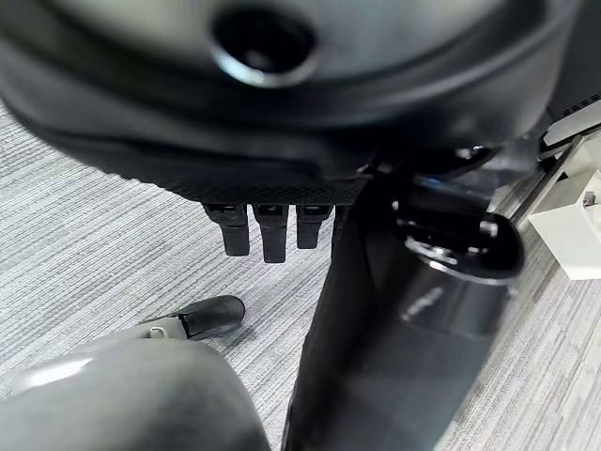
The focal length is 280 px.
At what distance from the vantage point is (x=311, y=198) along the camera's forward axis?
0.09m

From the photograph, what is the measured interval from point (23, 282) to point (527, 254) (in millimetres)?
1120

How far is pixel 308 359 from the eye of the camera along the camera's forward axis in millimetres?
93

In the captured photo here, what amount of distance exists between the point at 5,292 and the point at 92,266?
0.14 metres

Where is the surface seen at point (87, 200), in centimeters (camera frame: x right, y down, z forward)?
(-42.6, -6.8, 53.5)

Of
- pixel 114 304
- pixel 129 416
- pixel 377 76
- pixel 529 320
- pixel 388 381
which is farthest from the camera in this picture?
pixel 529 320

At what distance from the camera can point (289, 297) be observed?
0.61m

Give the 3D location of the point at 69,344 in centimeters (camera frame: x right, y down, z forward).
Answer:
(-43.8, 19.2, 50.6)

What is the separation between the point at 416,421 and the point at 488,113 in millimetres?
68

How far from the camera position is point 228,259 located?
58.9 centimetres

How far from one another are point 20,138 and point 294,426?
0.72 meters

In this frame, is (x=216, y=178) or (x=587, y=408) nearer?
(x=216, y=178)

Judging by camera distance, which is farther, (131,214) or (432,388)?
(131,214)

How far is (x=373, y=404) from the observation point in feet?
0.23

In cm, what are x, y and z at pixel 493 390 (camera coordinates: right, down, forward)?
(42.1, 36.1, 66.9)

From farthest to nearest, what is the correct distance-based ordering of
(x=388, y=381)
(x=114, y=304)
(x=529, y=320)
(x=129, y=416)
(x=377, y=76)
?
1. (x=529, y=320)
2. (x=114, y=304)
3. (x=129, y=416)
4. (x=388, y=381)
5. (x=377, y=76)

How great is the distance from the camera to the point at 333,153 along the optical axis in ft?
0.20

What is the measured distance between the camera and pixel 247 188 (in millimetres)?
79

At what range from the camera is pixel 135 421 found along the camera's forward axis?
0.14 m

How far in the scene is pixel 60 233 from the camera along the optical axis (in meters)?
0.52

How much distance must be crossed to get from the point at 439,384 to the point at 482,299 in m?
0.02

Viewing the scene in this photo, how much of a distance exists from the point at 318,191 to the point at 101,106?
5.1cm

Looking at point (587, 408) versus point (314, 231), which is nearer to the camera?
point (314, 231)
